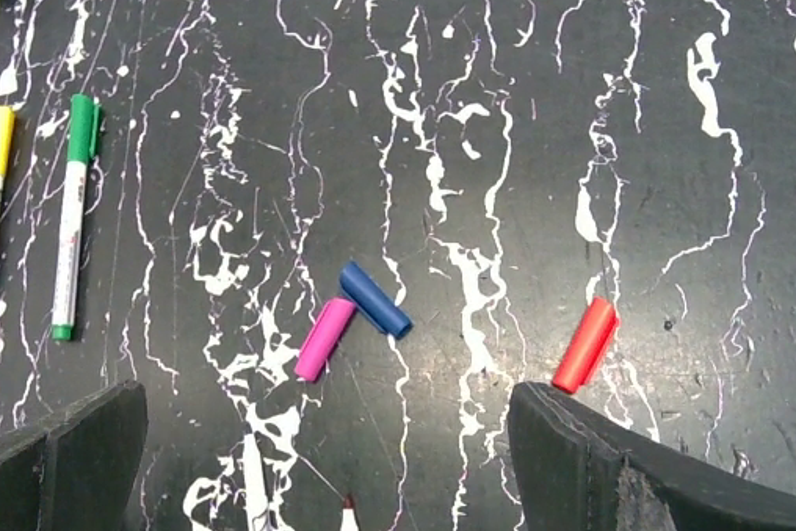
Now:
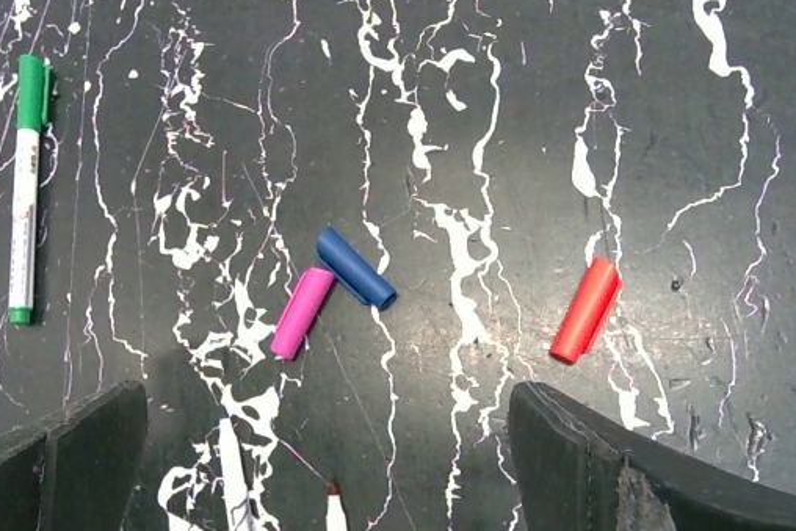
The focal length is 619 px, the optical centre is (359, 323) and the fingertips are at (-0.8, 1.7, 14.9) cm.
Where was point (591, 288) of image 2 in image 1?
[591, 325]
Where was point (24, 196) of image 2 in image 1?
[70, 222]
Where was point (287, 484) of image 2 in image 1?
[305, 497]
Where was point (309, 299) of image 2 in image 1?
[331, 326]
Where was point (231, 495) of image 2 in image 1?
[252, 506]
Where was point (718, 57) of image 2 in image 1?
[710, 119]
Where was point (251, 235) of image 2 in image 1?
[279, 266]
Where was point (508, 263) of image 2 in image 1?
[515, 300]
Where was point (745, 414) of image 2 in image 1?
[730, 445]
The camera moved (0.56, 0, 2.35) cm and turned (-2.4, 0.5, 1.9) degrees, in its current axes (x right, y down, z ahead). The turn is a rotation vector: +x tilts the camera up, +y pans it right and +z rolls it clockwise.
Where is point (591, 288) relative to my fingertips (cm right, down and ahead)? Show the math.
Match in image 1: (591, 325)
Lens distortion: small
Without the rotation = (591, 325) rotated by (2.4, -0.5, -1.9) degrees = (585, 292)
Shift in x = 585 - 591 = -6 px, too small to triangulate
Estimated depth ≈ 24.2 cm
Right of the camera = (x - centre x) · depth / focal length = (591 - 359) · 24.2 / 619 = 9.1 cm
Down from the camera = (y - centre y) · depth / focal length = (288 - 323) · 24.2 / 619 = -1.4 cm
Offset = (right, down, depth) - fingertips = (9.1, -1.4, 24.2) - (-0.8, 1.7, 14.9) = (9.9, -3.1, 9.3) cm
Is that point where the fingertips would close? no
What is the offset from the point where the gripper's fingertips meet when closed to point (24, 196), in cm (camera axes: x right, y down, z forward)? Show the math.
Match in image 1: (70, 222)
Lens distortion: small
Without the rotation = (70, 222) rotated by (2.4, -0.5, -1.9) degrees = (58, 205)
Shift in x = 58 - 24 = 34 px
Pixels from centre = 58 - 359 = -301 px
Depth = (focal length · move right - pixels from centre · move ahead) / shift = (619 · 0.56 - (-301) · 2.35) / 34 = (346.64 - (-707.35)) / 34 = 1053.99 / 34 = 31.0 cm
Right of the camera ≈ -17.1 cm
Down from the camera ≈ -6.4 cm
Offset = (right, down, depth) - fingertips = (-17.1, -6.4, 31.0) - (-0.8, 1.7, 14.9) = (-16.3, -8.1, 16.1) cm
Is that point where the fingertips would close? no
